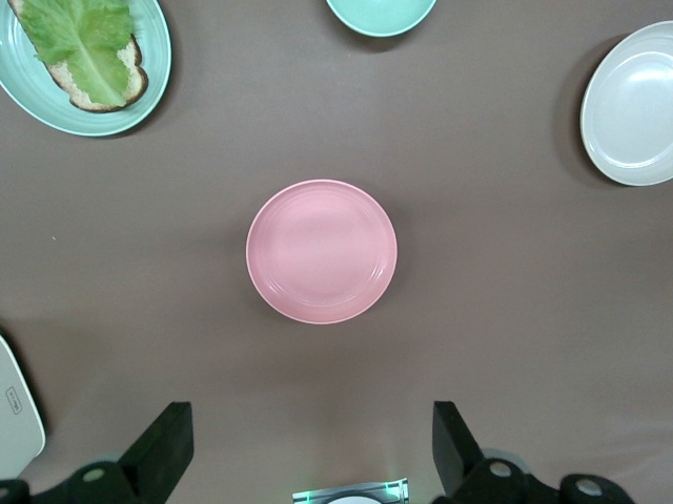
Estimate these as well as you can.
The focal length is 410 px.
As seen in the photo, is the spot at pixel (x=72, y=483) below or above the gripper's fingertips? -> below
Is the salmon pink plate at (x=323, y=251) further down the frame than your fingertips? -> no
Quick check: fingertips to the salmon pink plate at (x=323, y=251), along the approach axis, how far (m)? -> 0.396
